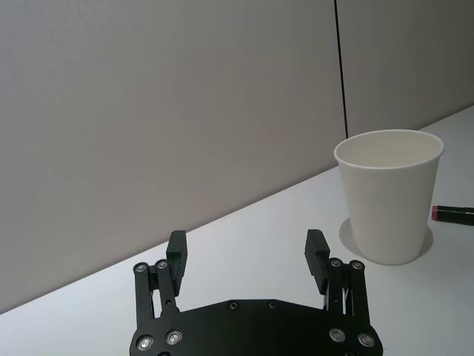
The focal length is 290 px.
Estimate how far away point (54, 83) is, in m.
0.303
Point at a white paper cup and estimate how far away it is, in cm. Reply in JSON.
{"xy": [389, 196], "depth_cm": 23.9}
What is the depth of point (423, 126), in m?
0.565
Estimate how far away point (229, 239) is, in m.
0.384
